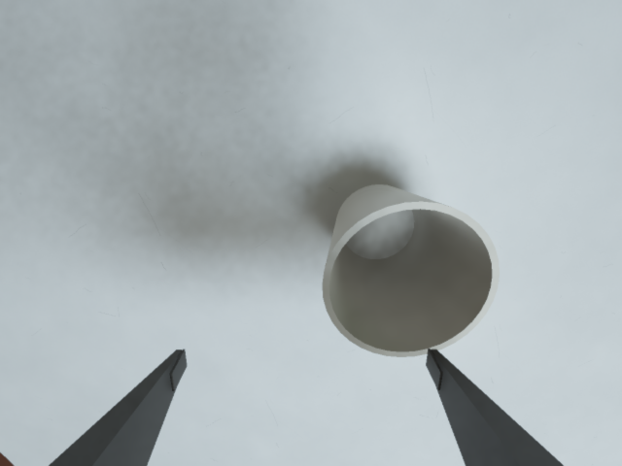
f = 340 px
range to the cup at (406, 273): 0.20 metres
sensor-to-pixel (351, 282) distance: 0.19 metres
camera range to pixel (148, 368): 0.26 metres
